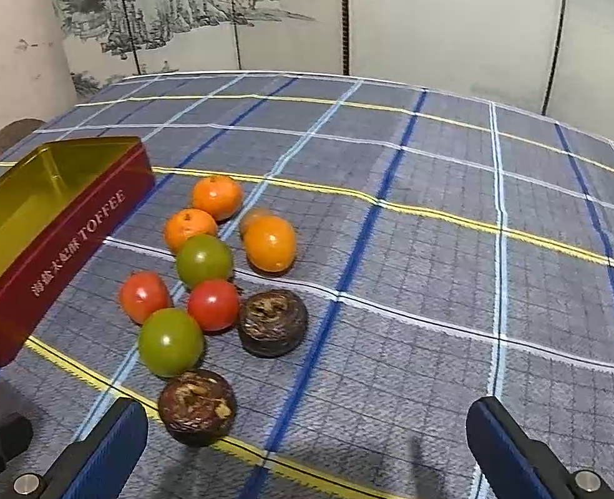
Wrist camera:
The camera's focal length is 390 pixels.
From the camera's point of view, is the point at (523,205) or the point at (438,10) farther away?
point at (438,10)
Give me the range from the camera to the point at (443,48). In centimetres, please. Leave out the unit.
76.1
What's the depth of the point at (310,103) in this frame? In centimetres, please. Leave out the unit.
49.2
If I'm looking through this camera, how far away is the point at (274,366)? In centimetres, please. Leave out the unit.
20.3
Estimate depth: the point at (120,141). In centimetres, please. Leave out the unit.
34.3
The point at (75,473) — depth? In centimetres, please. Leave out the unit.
6.2
